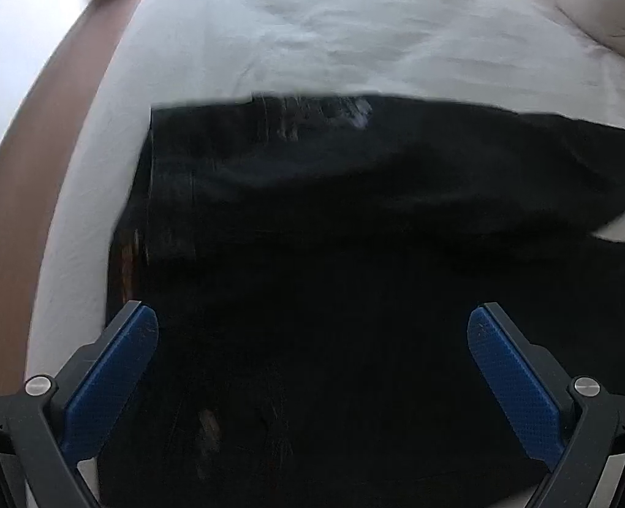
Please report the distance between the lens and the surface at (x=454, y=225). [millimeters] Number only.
328
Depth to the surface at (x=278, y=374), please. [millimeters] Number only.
251
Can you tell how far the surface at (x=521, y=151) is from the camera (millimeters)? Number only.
421
